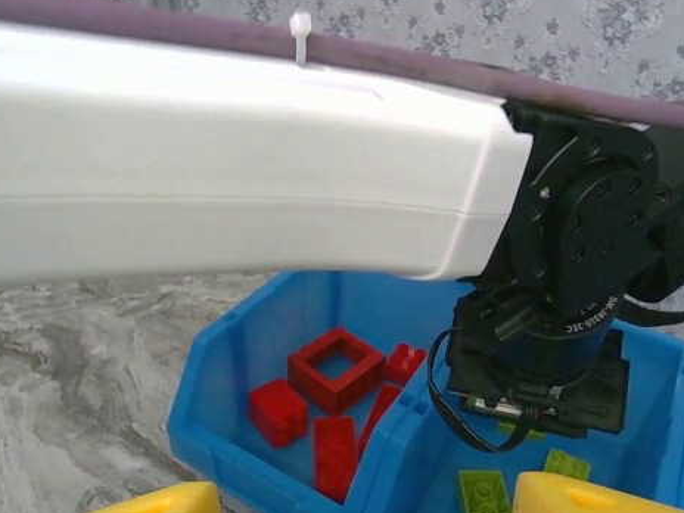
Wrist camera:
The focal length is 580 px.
**Question:** Is there more horizontal room between the lime green brick at (484, 498) and the left edge of the photo than between it and the right edge? Format: JSON
**Answer:** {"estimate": "yes"}

**Question:** Placing a thin print of this photo face up on a lightbox and looking down, which side would the lime green brick at (484, 498) appear on: right or left? Format: JSON
**Answer:** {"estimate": "right"}

